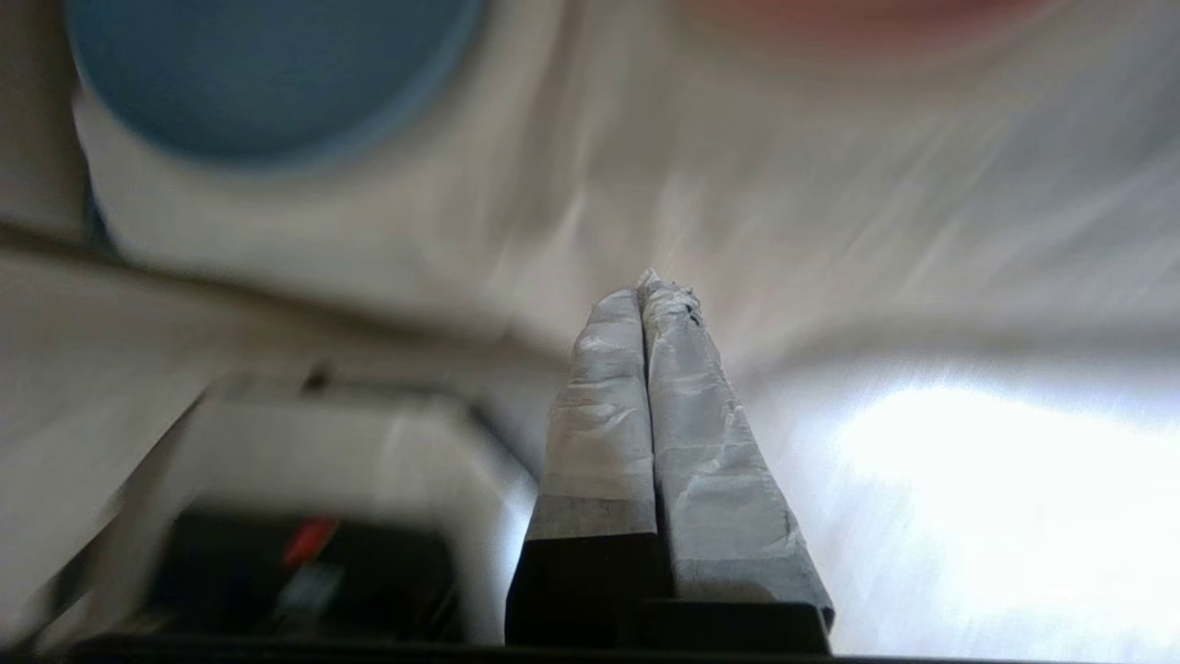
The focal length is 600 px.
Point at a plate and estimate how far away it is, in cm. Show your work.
Pixel: (269, 74)
Endpoints: (86, 85), (442, 85)
Apparent span = 442 - 86 = 356 px
Actual span: about 16.2 cm
Depth = focal length * actual span / apparent span = 600 * 16.2 / 356 = 27.3 cm
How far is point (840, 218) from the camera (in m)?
0.256
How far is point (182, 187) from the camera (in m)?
0.276
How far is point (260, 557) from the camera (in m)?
0.512
